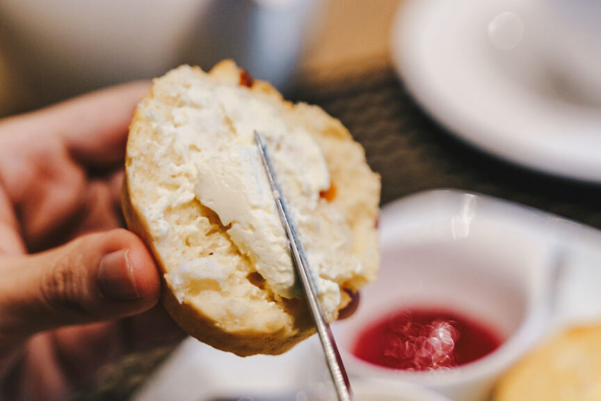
A grasp on the scone at (238, 210) requires a jaw opening of about 65 mm.
Seen from the camera, of the white ceramic cup at (458, 285) and the scone at (238, 210) the further one is the white ceramic cup.
